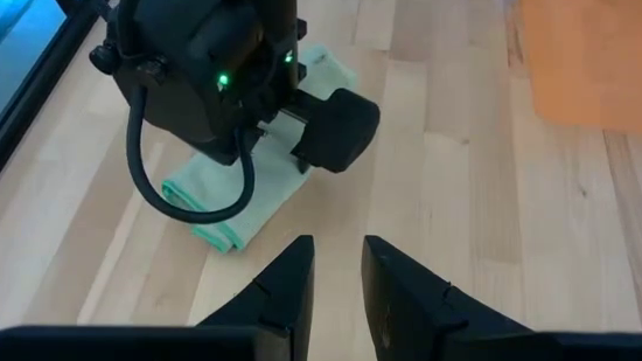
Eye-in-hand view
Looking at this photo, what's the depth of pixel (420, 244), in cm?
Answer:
About 35.5 centimeters from the camera.
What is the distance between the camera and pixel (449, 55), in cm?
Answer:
I'd say 47.1 centimeters.
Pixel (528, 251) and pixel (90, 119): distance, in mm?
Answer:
It's about 472 millimeters.
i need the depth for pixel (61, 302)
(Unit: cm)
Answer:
Roughly 31.8 centimeters from the viewpoint.
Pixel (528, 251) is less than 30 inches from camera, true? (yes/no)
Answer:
Yes
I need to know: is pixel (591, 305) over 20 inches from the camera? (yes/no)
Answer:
No
